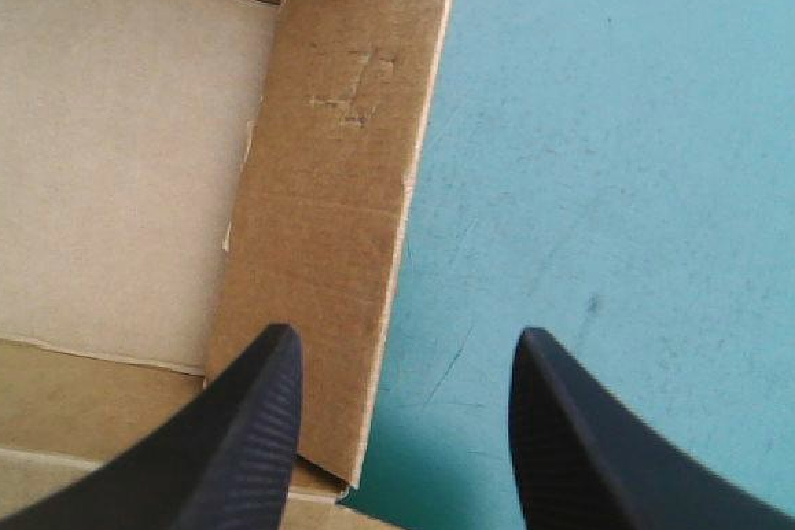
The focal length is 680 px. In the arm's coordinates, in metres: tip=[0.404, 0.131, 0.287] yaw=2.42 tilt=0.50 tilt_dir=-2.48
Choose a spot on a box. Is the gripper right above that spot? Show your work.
Box: pixel (148, 221)
Where the gripper would land: (376, 339)
Error right in the picture: about -0.094 m
Error up in the picture: about 0.042 m
Picture right, in the arm's axes = (cos(yaw), sin(yaw)) = (cos(2.42), sin(2.42)) = (-0.751, 0.661)
Picture up, in the arm's axes = (-sin(yaw), cos(yaw)) = (-0.661, -0.751)
Move = error right * picture right + error up * picture up = -0.094 * (-0.751, 0.661) + 0.042 * (-0.661, -0.751) = (0.043, -0.094) m
Target = tip + move = (0.404, 0.131) + (0.043, -0.094) = (0.447, 0.037) m
Length of the move = sqrt(0.043^2 + (-0.094)^2) = 0.103 m
Lined up (within 0.02 m)? 0.103 >= 0.02, so no
